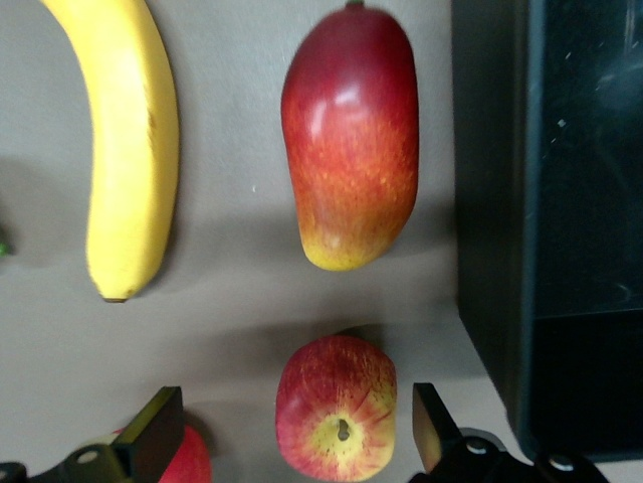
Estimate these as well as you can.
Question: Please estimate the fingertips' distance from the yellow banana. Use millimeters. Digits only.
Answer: 175

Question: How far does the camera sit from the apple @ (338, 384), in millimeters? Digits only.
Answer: 192

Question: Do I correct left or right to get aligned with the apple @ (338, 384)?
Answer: right

